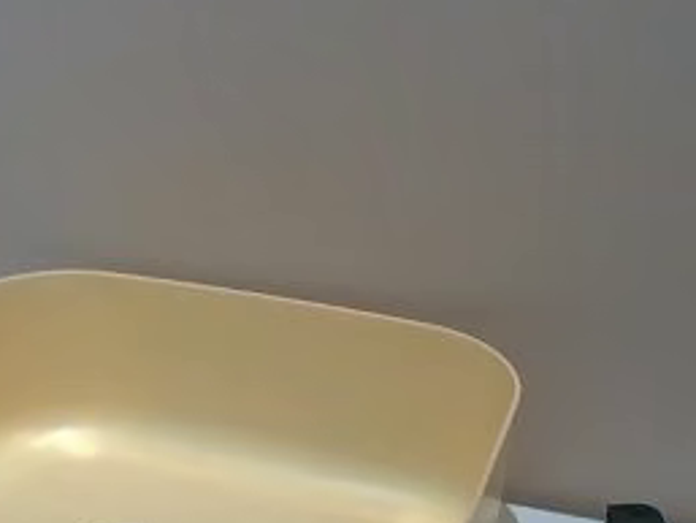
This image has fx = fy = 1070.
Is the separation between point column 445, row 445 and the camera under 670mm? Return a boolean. true
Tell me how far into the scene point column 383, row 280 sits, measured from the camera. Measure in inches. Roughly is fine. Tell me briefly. Measured from the camera, point column 383, row 280 is 17in away.
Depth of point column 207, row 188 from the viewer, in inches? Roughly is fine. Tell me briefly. In this image, the depth of point column 207, row 188 is roughly 18in.
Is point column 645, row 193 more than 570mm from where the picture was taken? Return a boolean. false
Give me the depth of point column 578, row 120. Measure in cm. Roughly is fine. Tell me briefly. Measured from the camera, point column 578, row 120 is 39cm away.
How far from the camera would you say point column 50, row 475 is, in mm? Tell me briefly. From where the picture was taken, point column 50, row 475 is about 467mm away.
